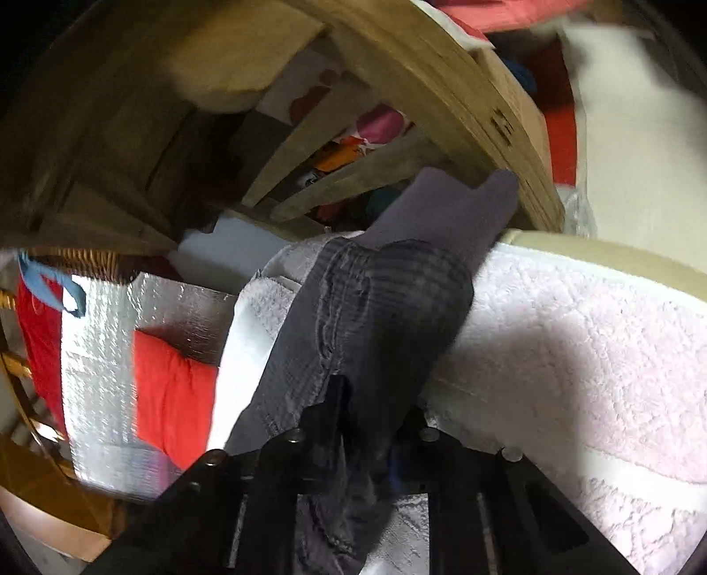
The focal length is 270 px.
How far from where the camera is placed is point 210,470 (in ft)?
0.20

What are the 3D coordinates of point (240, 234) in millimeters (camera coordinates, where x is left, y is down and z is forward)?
(374, -242, 782)

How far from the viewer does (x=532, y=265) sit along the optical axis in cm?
9.9

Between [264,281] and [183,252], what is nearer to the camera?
[264,281]

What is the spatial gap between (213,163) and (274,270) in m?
0.52

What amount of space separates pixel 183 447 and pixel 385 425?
2.584ft

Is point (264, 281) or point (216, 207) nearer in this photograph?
point (264, 281)

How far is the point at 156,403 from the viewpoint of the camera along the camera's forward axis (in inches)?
23.98

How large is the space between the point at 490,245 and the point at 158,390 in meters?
0.85

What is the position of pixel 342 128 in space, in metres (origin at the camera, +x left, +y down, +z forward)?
(0.018, -0.211, 0.264)

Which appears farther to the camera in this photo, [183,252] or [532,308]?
[183,252]

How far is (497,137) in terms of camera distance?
0.536ft

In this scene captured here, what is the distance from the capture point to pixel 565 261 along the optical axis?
3.51 inches

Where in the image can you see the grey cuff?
(446, 208)

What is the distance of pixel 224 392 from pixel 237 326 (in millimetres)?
130

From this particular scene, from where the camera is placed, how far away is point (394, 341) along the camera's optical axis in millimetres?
112

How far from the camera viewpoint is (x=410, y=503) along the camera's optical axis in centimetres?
9.9

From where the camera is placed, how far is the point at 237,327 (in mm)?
430
